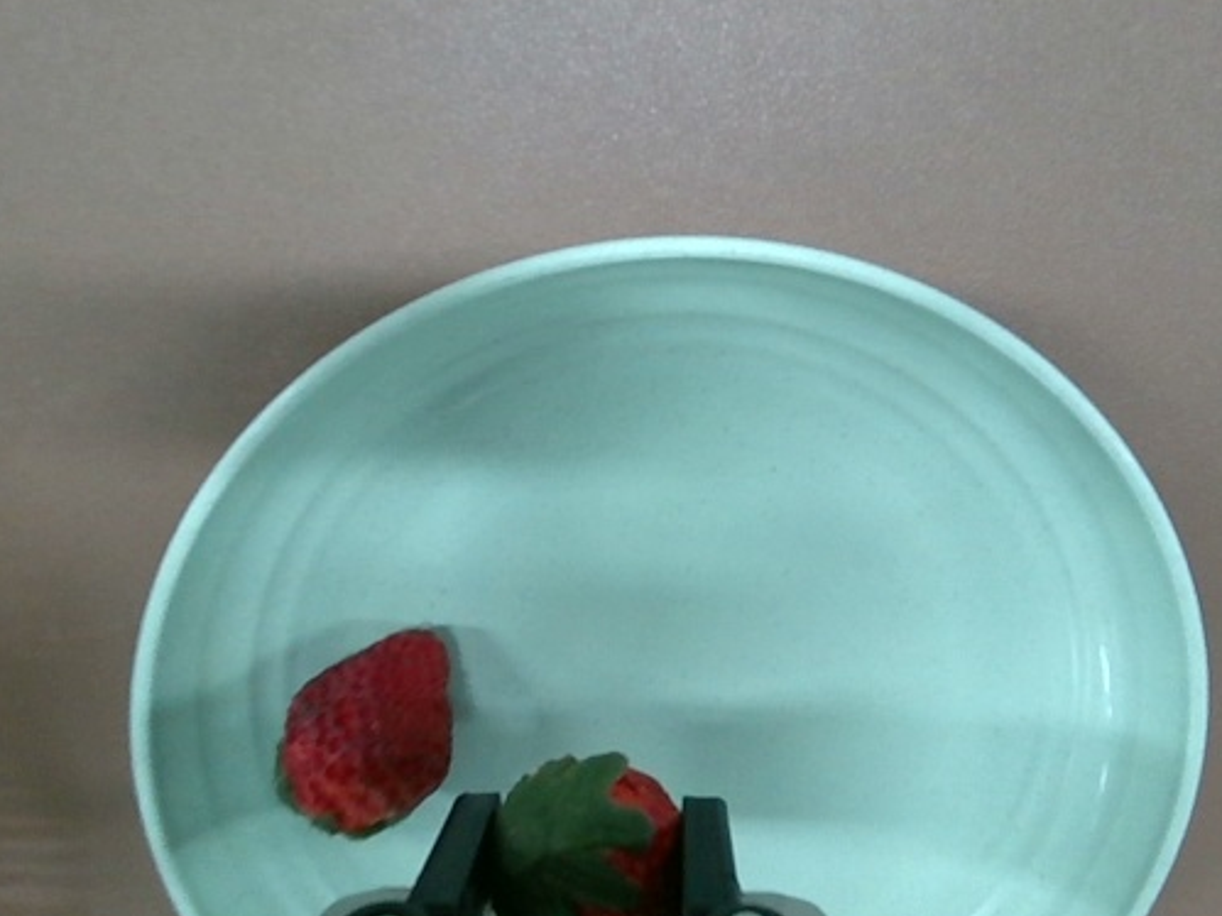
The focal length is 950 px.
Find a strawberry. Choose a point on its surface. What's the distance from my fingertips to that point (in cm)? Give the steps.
Where the fingertips would meet: at (587, 852), depth ≈ 16.4 cm
Strawberry: at (584, 860), depth ≈ 13.4 cm
Forward = object depth - fingertip depth = 13.4 - 16.4 = -3.0 cm
Right of the fingertips ≈ 0.1 cm
Down from the fingertips ≈ -1.0 cm
Total distance = √(forward² + right² + down²) = √((-3.0)² + 0.1² + (-1.0)²) = 3.2 cm
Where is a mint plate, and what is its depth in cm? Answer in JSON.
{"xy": [936, 535], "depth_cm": 18.4}
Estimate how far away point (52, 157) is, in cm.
16.4
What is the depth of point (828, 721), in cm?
19.6
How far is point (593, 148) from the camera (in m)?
0.17
